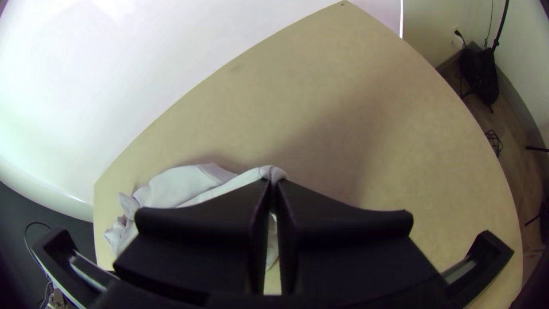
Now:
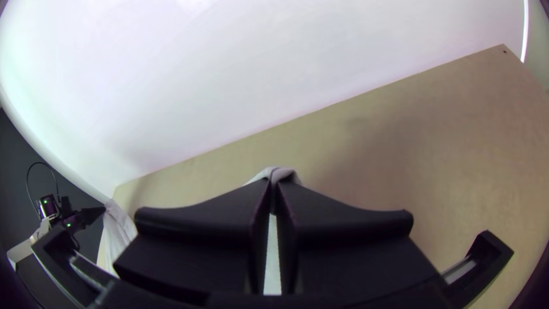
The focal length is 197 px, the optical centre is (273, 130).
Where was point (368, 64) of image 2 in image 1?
[241, 38]
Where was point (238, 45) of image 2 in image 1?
[173, 44]
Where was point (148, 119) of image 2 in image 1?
[122, 102]
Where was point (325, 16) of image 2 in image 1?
[213, 20]
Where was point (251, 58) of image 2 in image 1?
[180, 49]
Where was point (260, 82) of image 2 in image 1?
[187, 61]
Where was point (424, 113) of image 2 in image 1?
[270, 54]
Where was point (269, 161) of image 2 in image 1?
[198, 100]
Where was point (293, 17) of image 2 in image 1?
[197, 25]
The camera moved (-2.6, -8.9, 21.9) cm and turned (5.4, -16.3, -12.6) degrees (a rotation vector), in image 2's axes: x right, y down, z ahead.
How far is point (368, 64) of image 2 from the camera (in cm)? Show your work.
In image 1: (241, 38)
Lens distortion: too large to triangulate
Depth ≈ 21.8 cm
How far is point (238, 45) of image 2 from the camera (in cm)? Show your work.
In image 1: (173, 44)
Lens distortion: too large to triangulate
Depth ≈ 21.7 cm
